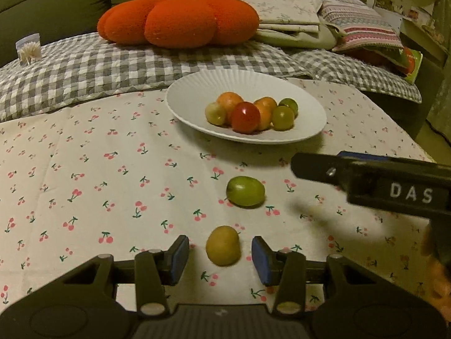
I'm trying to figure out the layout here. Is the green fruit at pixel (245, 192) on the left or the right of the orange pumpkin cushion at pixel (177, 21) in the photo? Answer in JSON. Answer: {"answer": "right"}
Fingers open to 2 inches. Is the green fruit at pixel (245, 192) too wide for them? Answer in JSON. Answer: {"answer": false}
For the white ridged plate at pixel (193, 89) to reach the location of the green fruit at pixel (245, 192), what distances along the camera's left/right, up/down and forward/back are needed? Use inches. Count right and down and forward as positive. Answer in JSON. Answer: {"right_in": 2.4, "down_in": 5.7, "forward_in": -4.4}
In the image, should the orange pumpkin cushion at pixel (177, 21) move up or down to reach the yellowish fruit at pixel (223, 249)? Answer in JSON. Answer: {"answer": "down"}
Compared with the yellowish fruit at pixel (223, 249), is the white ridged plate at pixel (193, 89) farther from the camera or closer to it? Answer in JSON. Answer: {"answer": "farther"}
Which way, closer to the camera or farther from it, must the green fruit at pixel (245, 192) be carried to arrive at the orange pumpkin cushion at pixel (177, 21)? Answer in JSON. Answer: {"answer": "farther"}
